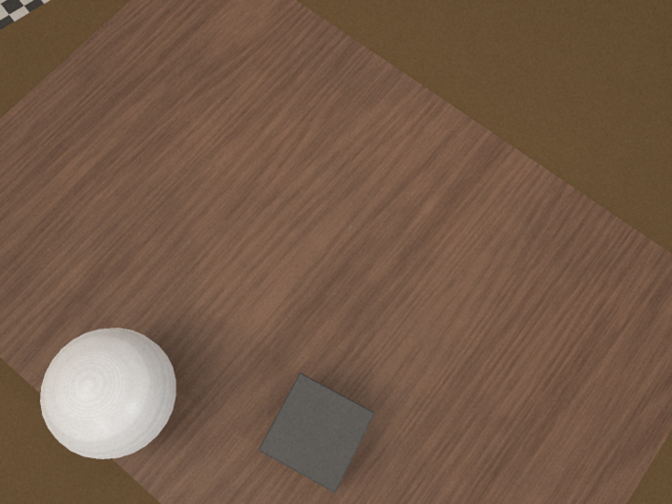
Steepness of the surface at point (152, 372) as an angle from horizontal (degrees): 55
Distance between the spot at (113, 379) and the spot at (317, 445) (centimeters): 8.9
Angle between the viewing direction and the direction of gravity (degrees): 18
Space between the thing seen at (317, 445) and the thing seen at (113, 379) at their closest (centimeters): 4.3
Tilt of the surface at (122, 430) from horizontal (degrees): 50
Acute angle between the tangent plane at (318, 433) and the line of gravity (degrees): 90
